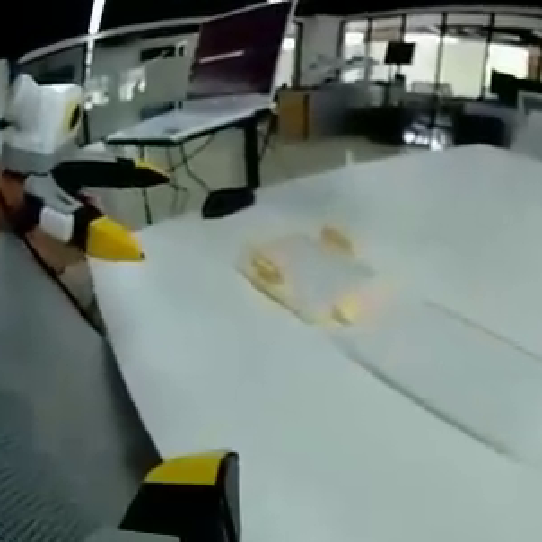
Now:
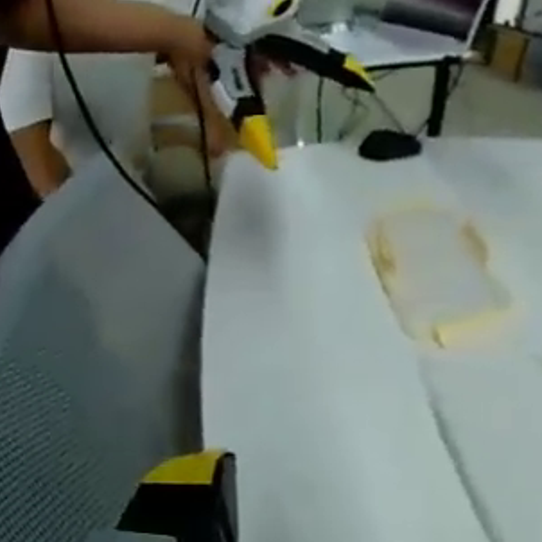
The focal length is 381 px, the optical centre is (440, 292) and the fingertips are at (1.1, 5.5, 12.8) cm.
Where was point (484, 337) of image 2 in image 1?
[378, 303]
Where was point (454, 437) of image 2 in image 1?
[398, 381]
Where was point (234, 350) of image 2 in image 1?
[165, 389]
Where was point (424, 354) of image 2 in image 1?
[334, 333]
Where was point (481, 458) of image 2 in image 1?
[429, 386]
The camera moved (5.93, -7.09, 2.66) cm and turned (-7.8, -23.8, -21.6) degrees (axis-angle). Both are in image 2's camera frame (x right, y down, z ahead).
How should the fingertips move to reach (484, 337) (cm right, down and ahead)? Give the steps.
Match in image 1: (378, 303)
Lens distortion: small
Corrected for the turn = (378, 303) rotated by (7.8, 23.8, 21.6) degrees = (546, 257)
Shift in y = 257 - 337 = -80 px
Pixels from centre = 257 - 292 = -35 px
Depth = (focal length * move down - pixels from centre * move ahead) / shift = (381 * (-7.09) - (-35) * 2.66) / (-80) = (-2701.29 - (-93.1)) / (-80) = -2608.19 / (-80) = 32.6 cm
Right of the camera = (x - centre x) * depth / focal length = (484 - 440) * 32.6 / 381 = 3.8 cm
Down from the camera = (y - centre y) * depth / focal length = (337 - 292) * 32.6 / 381 = 3.9 cm
Offset = (right, down, depth) - fingertips = (3.8, 3.9, 32.6) - (1.1, 5.5, 12.8) = (2.7, -1.6, 19.8) cm
Between the fingers? no
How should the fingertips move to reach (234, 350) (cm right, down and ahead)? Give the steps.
Match in image 1: (165, 389)
Lens distortion: too large to triangulate
Depth by eye: about 27.8 cm
Right of the camera: about -17.0 cm
Down from the camera: about 4.8 cm
Offset = (right, down, depth) - fingertips = (-17.0, 4.8, 27.8) - (1.1, 5.5, 12.8) = (-18.1, -0.7, 15.0) cm
Between the fingers? no
